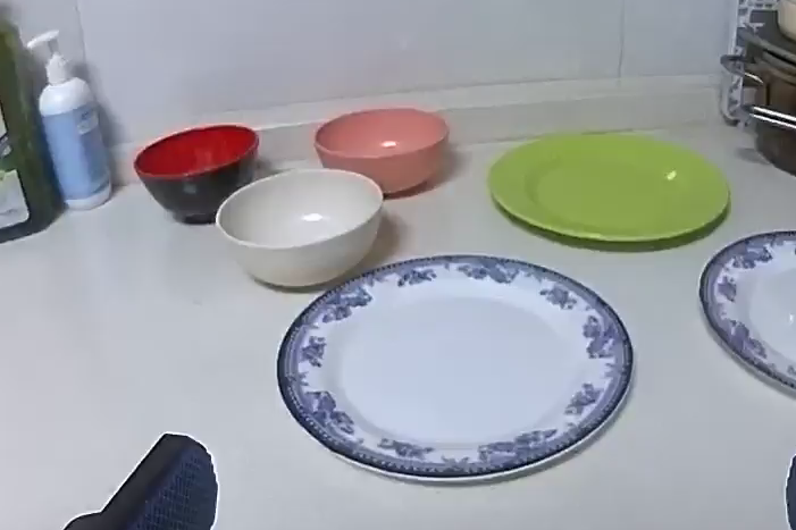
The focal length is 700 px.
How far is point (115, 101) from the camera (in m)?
0.663
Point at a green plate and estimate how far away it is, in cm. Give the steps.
Location: (576, 185)
Endpoints: (489, 189), (728, 189)
Apparent span = 728 - 489 = 239 px
Actual span: about 21.8 cm
Depth = focal length * actual span / apparent span = 700 * 21.8 / 239 = 63.8 cm
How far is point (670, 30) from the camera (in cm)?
76.7
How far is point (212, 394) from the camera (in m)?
0.408
